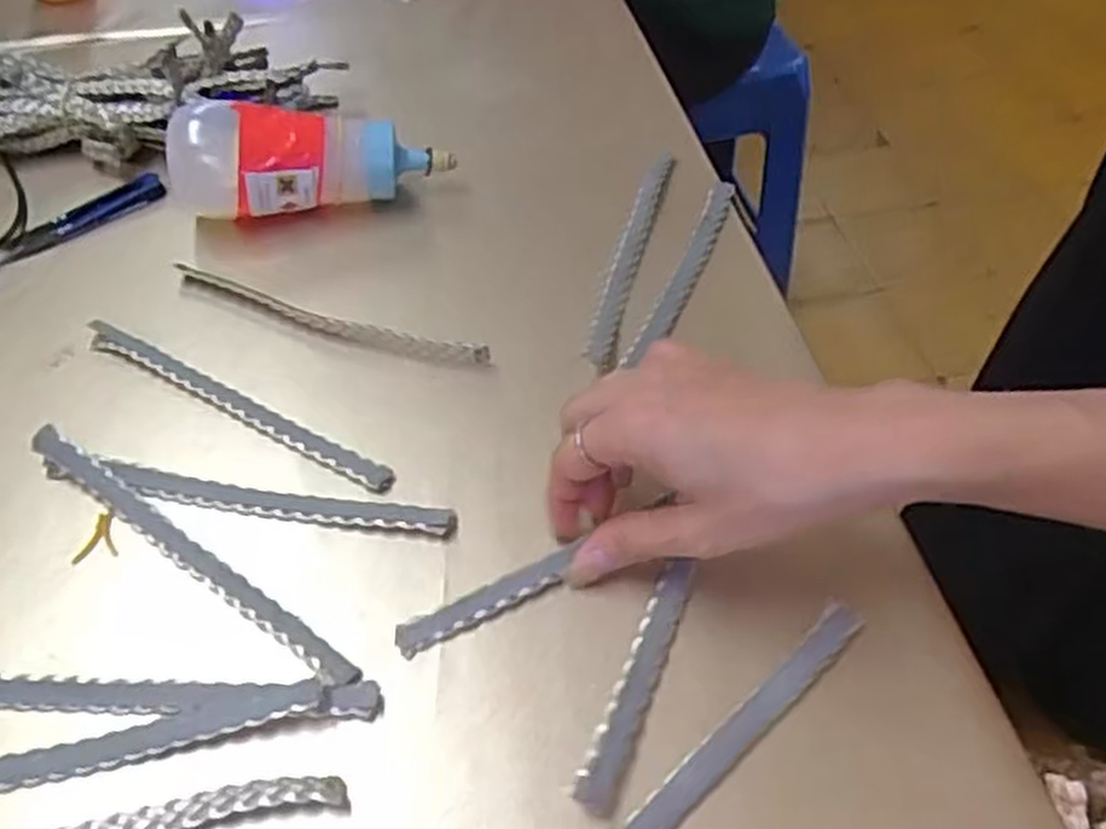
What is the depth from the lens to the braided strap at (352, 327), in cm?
47.1
